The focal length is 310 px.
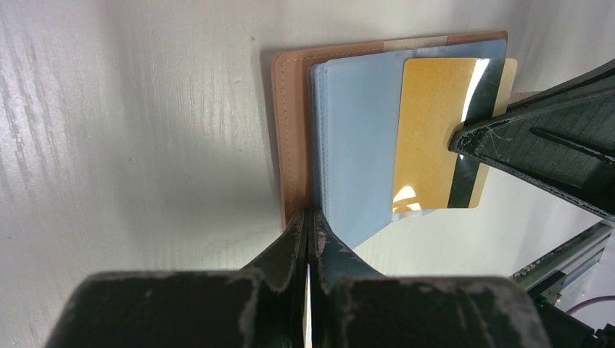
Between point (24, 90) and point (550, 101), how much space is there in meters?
0.20

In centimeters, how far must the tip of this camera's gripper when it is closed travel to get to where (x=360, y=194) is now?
2.8

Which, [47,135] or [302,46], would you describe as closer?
[47,135]

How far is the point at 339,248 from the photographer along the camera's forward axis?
9.3cm

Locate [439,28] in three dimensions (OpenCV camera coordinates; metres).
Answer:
(0.064, -0.075, 0.159)

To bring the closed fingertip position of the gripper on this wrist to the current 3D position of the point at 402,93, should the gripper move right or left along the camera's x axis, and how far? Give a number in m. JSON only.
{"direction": "right", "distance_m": 0.045}

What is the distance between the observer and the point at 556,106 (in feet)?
0.46

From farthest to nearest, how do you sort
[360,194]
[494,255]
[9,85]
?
[494,255] → [360,194] → [9,85]

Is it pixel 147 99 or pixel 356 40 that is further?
pixel 356 40

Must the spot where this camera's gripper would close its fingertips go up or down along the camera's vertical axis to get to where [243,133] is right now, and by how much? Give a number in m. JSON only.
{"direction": "up", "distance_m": 0.035}

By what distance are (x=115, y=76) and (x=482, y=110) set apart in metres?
0.16

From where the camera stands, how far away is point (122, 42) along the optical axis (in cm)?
9.1

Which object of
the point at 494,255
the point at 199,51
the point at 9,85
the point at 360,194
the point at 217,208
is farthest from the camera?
the point at 494,255

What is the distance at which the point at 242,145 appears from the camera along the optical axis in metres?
0.12

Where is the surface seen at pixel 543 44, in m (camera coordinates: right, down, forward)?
(0.163, -0.092, 0.218)

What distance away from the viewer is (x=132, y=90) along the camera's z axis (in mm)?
97

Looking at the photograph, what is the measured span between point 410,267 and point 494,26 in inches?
6.47

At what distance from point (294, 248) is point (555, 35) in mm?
252

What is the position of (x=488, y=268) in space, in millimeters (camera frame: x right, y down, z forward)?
(174, 93, 307)

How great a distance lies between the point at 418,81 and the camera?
148mm

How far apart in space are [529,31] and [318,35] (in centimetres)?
16.5

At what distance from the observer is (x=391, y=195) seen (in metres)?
0.17

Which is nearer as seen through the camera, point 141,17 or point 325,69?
point 141,17

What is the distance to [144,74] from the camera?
97 millimetres

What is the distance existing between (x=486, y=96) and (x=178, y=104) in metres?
0.14

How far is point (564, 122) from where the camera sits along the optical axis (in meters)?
0.14

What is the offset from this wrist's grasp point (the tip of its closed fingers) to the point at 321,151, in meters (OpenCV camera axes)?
(0.006, -0.029, -0.016)
